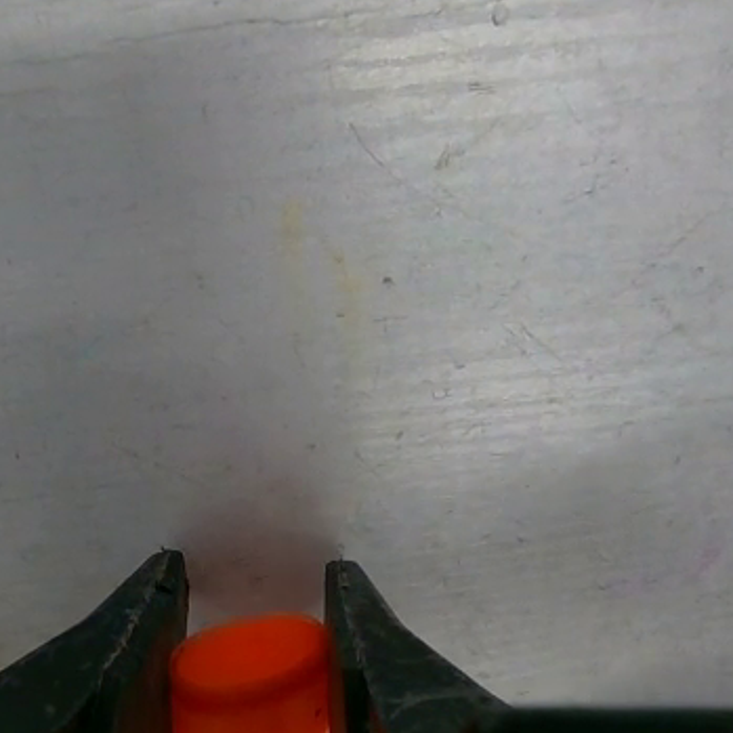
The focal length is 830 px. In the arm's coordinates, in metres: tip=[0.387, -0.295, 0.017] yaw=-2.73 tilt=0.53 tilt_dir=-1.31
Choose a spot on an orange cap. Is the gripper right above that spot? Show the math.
Orange cap: pixel (248, 677)
Going straight down, the gripper lands at: (256, 568)
Gap right in the image ≈ -0.002 m
Gap up in the image ≈ -0.010 m
Image right, in the arm's axes = (cos(yaw), sin(yaw)) = (cos(-2.73), sin(-2.73)) = (-0.916, -0.400)
Image up, in the arm's axes = (-sin(yaw), cos(yaw)) = (0.400, -0.916)
Move = gap right * image right + gap up * image up = -0.002 * (-0.916, -0.400) + (-0.010) * (0.400, -0.916) = (-0.002, 0.010) m
Target = tip + move = (0.387, -0.295) + (-0.002, 0.010) = (0.385, -0.285) m
Distance to move = sqrt((-0.002)^2 + 0.010^2) = 0.010 m
Lined up (within 0.02 m)? 0.010 < 0.02, so yes
